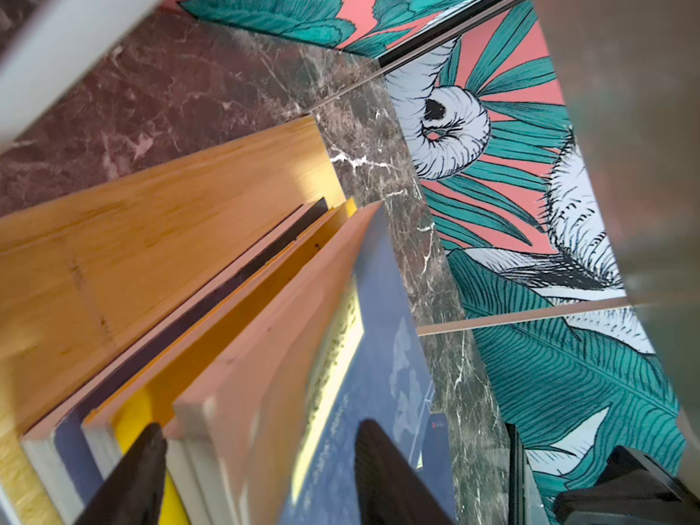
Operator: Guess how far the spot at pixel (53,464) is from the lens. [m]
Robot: 0.100
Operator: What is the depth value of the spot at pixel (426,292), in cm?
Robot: 61.9
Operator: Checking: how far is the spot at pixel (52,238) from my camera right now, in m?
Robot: 0.117
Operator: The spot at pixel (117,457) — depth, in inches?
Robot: 4.0
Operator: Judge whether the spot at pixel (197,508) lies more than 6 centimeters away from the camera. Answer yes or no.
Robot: Yes.
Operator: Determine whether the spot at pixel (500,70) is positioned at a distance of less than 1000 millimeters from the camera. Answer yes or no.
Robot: Yes.
